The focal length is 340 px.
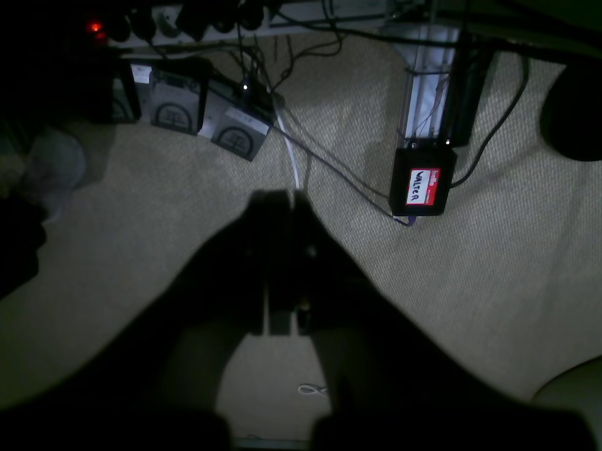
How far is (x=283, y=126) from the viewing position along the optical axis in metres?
0.670

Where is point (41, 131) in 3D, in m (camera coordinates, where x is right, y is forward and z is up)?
(-0.501, 0.620, 0.181)

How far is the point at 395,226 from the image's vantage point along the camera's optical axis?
31.31 inches

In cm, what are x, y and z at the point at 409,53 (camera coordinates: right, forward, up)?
(17.6, 57.2, 28.1)

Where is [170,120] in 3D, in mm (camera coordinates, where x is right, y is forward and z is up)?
(-241, 615, 194)

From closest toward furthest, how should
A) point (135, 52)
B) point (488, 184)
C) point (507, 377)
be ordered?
1. point (135, 52)
2. point (488, 184)
3. point (507, 377)

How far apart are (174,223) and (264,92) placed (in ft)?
1.212

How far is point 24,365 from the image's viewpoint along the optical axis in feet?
3.613

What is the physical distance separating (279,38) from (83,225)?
62.9cm

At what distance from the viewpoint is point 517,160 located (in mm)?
709

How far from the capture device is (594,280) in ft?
2.797

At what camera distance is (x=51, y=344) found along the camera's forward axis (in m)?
1.039

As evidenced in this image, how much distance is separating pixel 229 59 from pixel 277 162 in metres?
0.212

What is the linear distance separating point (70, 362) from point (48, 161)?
78.7 cm

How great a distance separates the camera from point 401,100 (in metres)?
0.650

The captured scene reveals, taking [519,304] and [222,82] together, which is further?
[519,304]

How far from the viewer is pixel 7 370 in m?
1.116

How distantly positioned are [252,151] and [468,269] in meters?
0.587

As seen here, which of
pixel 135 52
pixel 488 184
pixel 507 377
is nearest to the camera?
pixel 135 52

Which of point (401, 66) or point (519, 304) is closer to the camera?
point (401, 66)

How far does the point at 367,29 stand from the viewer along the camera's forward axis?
503 mm

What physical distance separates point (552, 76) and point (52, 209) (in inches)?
39.39

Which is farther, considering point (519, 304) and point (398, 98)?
point (519, 304)
